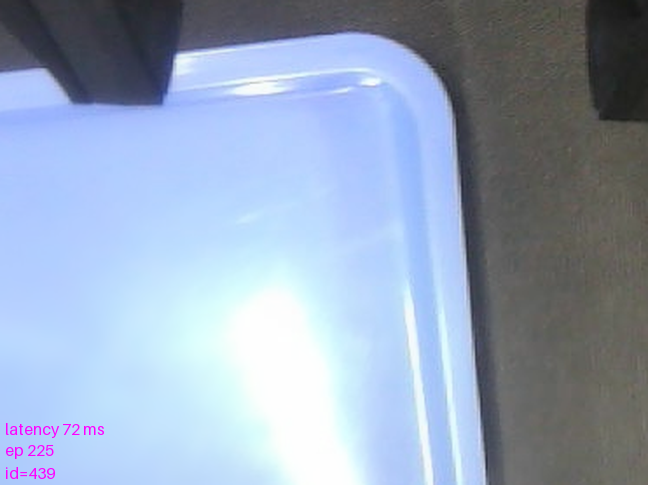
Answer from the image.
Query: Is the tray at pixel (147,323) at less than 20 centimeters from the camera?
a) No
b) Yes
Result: a)
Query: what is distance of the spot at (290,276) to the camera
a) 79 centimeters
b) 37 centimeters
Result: b)
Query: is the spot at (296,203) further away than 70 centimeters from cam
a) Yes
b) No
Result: b)
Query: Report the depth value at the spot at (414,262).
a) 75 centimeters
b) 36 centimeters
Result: b)
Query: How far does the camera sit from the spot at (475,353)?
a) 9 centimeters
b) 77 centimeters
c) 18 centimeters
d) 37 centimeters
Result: d)
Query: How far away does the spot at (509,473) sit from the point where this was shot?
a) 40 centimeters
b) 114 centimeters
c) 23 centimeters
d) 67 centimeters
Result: a)
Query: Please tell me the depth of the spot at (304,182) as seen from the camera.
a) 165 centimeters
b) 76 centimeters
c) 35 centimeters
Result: c)
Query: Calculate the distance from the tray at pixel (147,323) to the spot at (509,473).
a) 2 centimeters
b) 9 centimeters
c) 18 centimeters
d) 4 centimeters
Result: c)
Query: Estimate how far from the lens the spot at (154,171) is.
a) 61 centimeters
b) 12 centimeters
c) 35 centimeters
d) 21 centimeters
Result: c)
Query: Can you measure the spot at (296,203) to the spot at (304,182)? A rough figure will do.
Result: 1 centimeter
